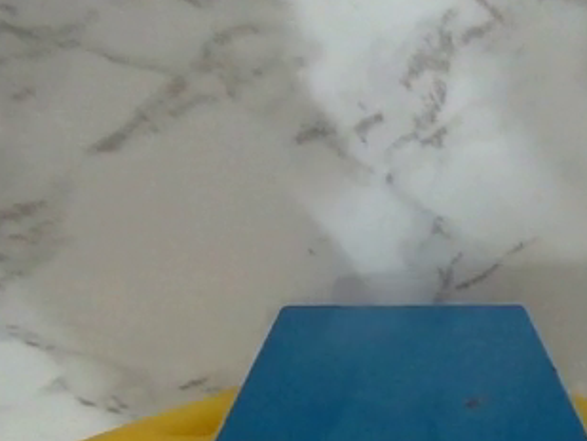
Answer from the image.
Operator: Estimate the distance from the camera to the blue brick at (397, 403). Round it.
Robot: About 0.07 meters.
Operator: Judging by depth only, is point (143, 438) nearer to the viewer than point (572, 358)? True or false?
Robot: True.
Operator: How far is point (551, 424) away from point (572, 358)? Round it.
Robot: About 0.05 meters.
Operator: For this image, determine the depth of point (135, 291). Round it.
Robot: About 0.11 meters.
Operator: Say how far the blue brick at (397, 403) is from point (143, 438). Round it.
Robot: About 0.03 meters.
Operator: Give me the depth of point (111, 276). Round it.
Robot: About 0.11 meters.
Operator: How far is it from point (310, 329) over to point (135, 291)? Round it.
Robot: About 0.03 meters.
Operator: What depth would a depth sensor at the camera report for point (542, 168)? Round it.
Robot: About 0.10 meters.
